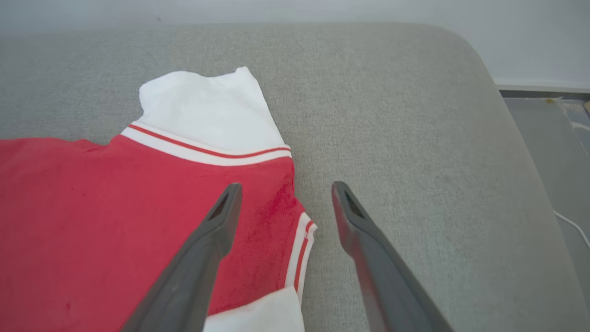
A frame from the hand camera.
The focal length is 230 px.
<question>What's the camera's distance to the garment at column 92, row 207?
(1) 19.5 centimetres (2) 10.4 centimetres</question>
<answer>(1)</answer>
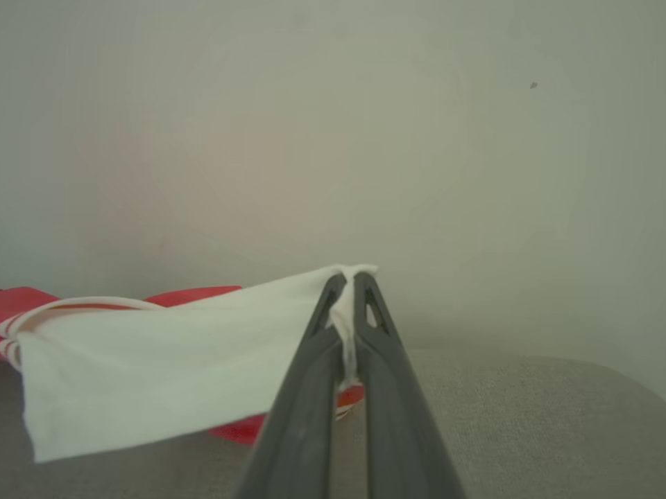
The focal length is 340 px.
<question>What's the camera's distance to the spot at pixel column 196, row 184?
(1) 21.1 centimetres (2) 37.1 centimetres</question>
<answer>(2)</answer>
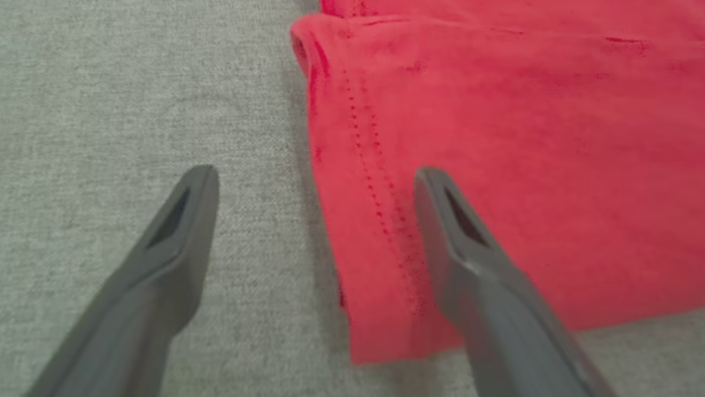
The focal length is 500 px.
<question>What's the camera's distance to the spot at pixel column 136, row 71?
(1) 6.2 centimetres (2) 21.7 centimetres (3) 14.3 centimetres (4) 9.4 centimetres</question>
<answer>(3)</answer>
